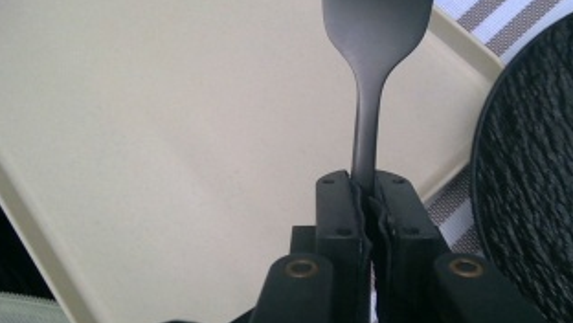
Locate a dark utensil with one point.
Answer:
(375, 43)
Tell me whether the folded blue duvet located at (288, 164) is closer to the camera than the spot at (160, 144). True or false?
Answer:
not visible
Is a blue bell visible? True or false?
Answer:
false
